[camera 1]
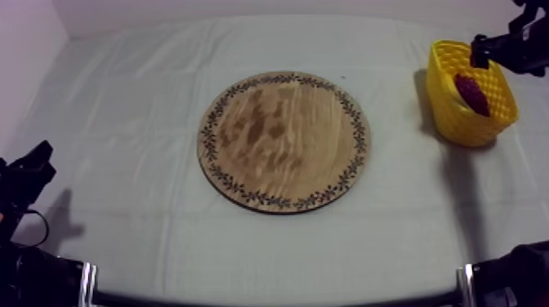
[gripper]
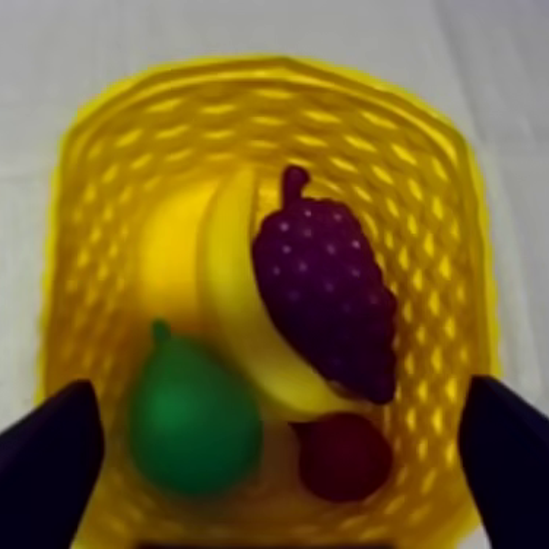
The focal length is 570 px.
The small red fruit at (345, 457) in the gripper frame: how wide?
4.6cm
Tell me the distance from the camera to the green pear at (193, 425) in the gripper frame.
23.4cm
